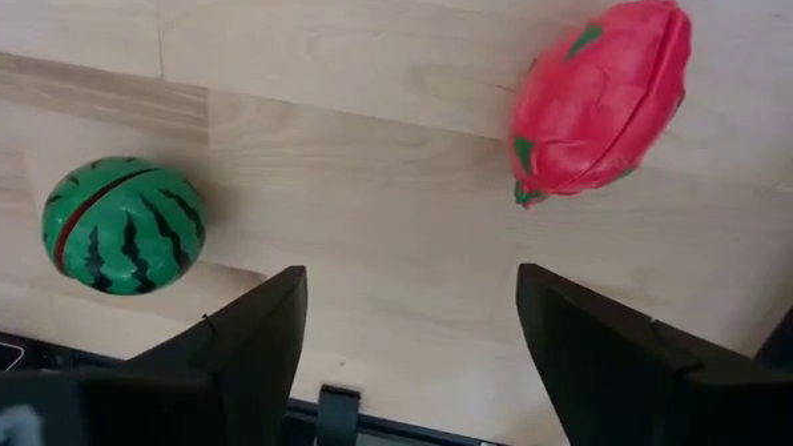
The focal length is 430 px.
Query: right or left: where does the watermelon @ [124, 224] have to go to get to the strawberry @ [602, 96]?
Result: Right
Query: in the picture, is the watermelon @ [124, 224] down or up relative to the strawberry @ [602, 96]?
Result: Down
